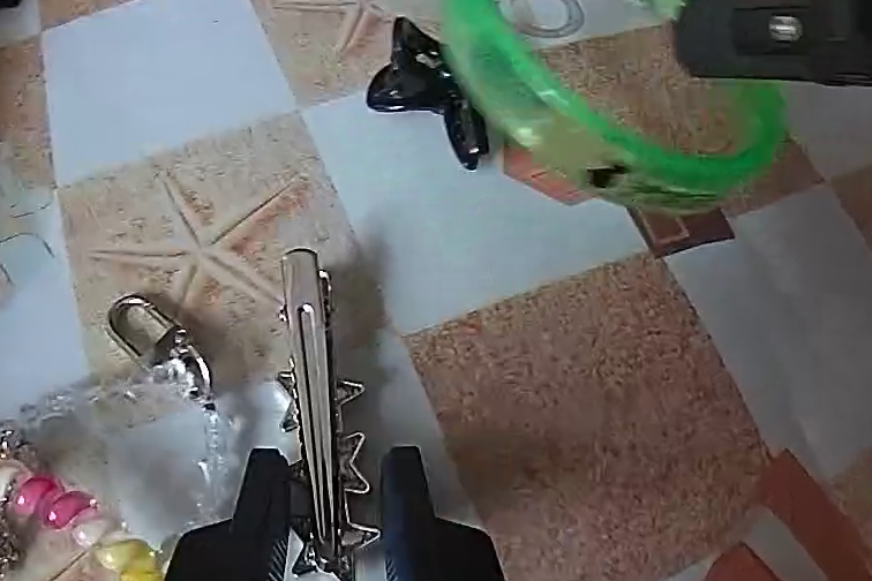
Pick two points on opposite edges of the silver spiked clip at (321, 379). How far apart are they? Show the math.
Real size ≈ 6.3 cm
Edges: (311, 249), (338, 578)
Apparent size = √((338 - 311)² + (578 - 249)²) = 330 px
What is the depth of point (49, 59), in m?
0.19
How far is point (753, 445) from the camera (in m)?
0.13
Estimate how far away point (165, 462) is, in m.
0.13
